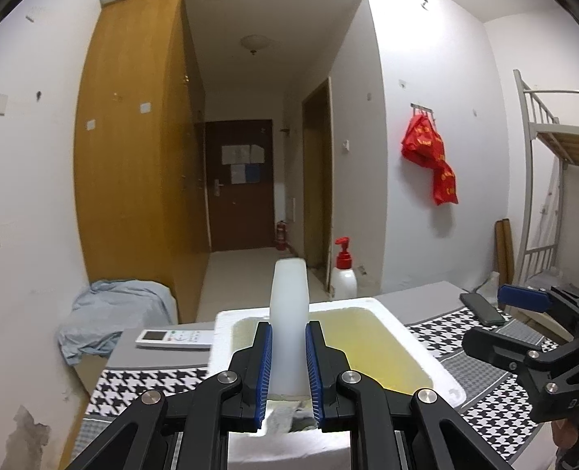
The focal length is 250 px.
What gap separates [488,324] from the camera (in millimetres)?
424

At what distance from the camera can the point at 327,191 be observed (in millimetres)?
2430

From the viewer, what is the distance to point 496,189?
1.68 metres

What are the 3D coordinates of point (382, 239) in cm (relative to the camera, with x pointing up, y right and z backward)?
(-1.8, 57.9, -149.8)

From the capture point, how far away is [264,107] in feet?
11.88

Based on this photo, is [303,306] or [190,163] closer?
[303,306]

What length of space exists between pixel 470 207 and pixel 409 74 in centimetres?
110.0

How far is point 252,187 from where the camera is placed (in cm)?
384.2

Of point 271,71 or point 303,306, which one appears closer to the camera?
point 303,306

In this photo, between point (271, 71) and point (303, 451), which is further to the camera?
point (271, 71)

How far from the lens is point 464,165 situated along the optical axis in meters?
1.53

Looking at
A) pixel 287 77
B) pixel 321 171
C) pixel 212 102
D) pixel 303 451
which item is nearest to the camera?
pixel 303 451

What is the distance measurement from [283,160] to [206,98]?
1625 millimetres

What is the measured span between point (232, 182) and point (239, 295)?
78.75 inches

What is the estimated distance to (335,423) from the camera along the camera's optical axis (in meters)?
0.06

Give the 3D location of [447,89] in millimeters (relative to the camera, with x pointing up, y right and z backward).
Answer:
(1137, 1170, -1378)

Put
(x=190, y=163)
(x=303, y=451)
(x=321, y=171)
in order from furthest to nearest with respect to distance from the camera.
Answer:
(x=321, y=171)
(x=190, y=163)
(x=303, y=451)

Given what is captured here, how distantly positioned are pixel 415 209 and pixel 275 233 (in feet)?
9.01

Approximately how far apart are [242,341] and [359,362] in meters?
0.13

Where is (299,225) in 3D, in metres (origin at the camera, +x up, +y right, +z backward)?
(0.123, 0.128, -3.225)

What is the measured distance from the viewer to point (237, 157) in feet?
12.12

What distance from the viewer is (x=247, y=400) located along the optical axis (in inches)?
2.63

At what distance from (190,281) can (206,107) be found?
2863 mm
